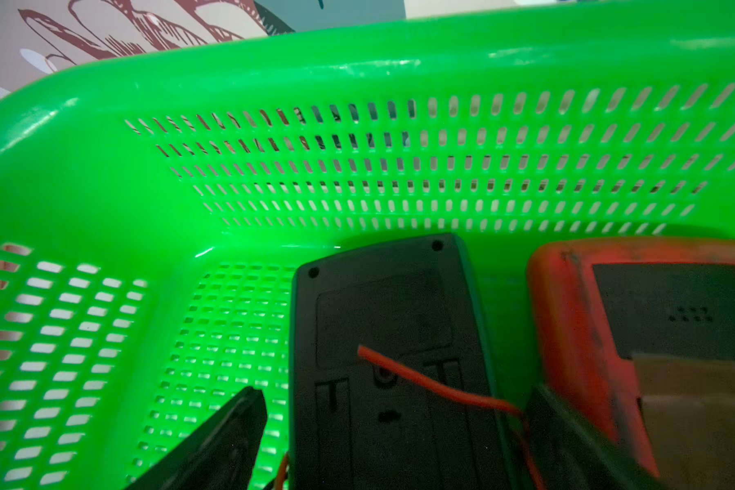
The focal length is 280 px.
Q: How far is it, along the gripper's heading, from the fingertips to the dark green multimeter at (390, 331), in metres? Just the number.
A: 0.020
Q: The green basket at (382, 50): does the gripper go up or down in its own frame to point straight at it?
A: up
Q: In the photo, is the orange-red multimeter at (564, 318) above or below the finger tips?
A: Above
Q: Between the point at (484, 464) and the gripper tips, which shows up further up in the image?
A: The gripper tips
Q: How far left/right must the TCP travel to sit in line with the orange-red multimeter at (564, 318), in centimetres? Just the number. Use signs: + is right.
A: +6.3
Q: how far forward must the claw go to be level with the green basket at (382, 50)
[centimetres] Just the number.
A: 4.0
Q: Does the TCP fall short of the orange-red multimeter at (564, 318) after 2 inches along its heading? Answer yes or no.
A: No
